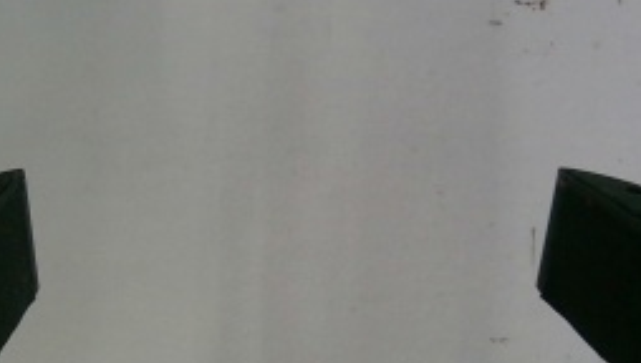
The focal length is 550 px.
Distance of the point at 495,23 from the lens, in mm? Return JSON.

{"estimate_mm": 231}

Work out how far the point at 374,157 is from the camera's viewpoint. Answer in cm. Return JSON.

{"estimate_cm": 22.5}

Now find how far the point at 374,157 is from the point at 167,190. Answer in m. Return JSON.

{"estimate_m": 0.084}

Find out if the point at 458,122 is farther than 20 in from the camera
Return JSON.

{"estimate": false}

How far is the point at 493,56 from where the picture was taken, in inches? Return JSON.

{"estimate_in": 9.1}

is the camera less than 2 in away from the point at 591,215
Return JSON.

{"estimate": false}

